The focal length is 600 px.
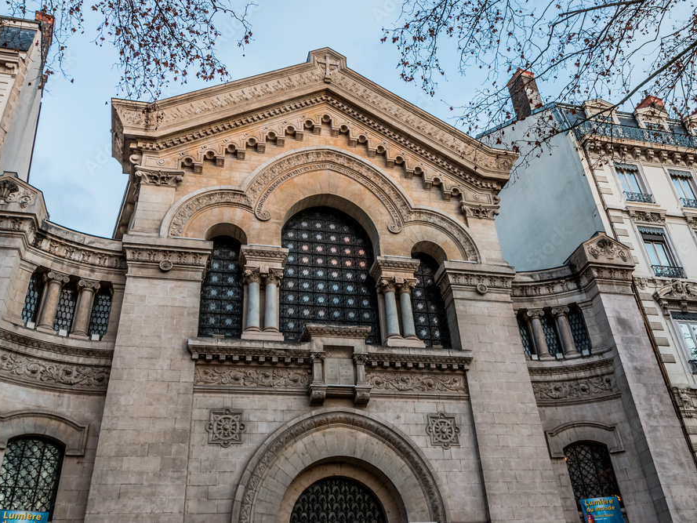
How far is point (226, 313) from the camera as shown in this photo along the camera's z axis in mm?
17264

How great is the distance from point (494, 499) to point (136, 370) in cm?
957

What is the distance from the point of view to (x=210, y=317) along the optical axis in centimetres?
1707

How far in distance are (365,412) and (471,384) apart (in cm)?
329

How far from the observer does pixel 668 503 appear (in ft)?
51.8

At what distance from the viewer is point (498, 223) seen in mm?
30965

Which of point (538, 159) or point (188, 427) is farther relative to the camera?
point (538, 159)

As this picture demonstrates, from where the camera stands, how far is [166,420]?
46.7 ft

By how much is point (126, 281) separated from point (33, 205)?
307 cm

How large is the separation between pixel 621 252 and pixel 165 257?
14.6 meters

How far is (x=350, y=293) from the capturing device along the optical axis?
18.7 meters

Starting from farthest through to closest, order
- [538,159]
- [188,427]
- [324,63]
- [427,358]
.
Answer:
[538,159] → [324,63] → [427,358] → [188,427]

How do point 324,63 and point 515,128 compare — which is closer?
point 324,63

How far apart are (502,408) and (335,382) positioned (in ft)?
15.7

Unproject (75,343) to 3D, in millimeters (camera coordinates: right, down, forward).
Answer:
(-7007, 2113, 15275)

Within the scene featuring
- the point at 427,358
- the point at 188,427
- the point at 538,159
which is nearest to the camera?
the point at 188,427

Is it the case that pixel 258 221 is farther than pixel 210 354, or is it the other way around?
pixel 258 221

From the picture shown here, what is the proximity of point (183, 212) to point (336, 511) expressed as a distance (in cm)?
940

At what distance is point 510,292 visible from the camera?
19243 mm

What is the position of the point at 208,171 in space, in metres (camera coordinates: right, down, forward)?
(-4.44, -2.85, 18.89)

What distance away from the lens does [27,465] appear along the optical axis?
13929 millimetres

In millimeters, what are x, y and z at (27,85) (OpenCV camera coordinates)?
(-11420, -6267, 21098)

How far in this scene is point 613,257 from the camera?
19.9 m
